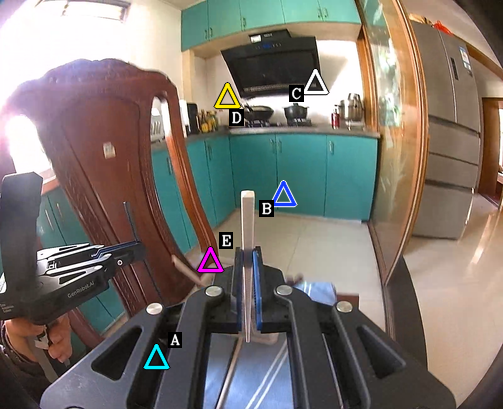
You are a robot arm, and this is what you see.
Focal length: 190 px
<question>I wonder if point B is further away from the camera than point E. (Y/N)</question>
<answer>Y.</answer>
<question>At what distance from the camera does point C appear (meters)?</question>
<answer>1.55 m.</answer>
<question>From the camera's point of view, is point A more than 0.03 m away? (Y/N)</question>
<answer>Y.</answer>
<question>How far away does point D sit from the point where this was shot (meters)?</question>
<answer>2.01 m.</answer>
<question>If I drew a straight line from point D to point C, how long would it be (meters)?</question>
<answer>1.02 m.</answer>
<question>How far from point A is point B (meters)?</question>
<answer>1.71 m.</answer>
